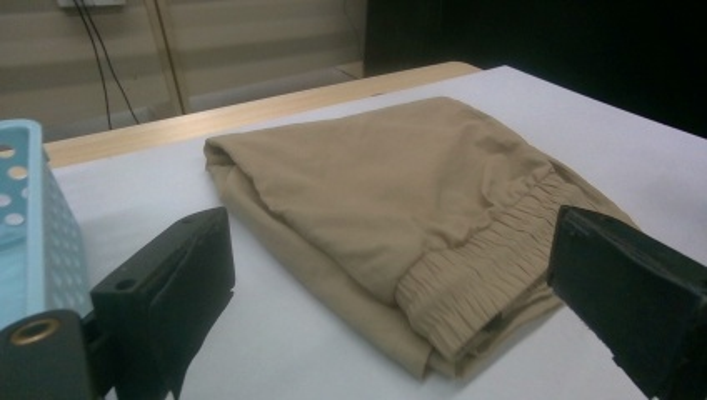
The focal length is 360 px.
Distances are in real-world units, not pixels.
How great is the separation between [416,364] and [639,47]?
1182mm

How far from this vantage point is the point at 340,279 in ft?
0.742

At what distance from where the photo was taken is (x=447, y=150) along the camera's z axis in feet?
1.077

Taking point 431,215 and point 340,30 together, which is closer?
point 431,215

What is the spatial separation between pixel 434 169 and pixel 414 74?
369 millimetres

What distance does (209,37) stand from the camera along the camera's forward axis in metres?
1.367

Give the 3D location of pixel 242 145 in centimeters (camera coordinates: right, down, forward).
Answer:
(-9.2, -4.5, 29.8)

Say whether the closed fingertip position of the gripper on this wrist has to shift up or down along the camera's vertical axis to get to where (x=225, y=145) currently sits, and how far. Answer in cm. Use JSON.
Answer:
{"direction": "up", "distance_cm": 5.2}

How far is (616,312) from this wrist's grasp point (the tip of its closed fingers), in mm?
62

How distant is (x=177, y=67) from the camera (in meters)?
1.344

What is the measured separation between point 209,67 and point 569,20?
1274mm

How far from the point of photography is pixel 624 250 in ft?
0.228

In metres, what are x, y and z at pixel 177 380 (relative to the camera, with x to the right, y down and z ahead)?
(-0.033, 0.034, 0.068)

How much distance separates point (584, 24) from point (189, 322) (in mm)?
1336

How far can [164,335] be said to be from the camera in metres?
0.064

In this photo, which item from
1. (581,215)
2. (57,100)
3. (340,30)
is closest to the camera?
(581,215)

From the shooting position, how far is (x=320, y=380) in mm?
191

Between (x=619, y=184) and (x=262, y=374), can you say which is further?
(x=619, y=184)

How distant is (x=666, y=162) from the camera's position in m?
0.399

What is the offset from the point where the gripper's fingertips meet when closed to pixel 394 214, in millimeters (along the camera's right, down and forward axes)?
(18, 2, 137)

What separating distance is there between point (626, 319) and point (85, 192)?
1.178ft

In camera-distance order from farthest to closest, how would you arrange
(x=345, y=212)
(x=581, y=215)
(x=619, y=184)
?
(x=619, y=184)
(x=345, y=212)
(x=581, y=215)

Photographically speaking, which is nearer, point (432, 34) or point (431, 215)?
point (431, 215)

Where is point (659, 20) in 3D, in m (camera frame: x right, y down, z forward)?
(0.779, -0.458, 0.918)

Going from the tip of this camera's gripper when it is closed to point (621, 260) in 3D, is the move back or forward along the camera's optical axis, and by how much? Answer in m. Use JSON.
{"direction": "back", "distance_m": 0.044}

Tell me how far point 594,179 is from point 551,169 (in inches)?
4.23

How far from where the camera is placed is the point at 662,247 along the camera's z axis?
7.0 cm
